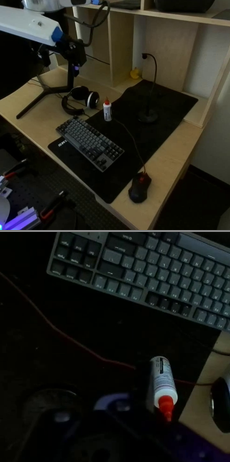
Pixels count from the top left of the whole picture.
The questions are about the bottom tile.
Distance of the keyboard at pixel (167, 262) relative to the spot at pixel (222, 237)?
About 0.097m apart.
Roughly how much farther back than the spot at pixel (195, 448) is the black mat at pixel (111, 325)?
0.512m more distance.
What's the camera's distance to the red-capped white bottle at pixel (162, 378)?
It's roughly 0.584m from the lens.
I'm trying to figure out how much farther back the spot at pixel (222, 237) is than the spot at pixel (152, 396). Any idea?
Just about 0.385m.
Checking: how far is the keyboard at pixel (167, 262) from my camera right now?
0.520m.
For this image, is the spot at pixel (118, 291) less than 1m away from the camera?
yes
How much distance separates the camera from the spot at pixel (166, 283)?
The spot at pixel (166, 283) sits about 0.538m away.
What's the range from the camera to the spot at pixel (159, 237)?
Somewhere near 0.505m.
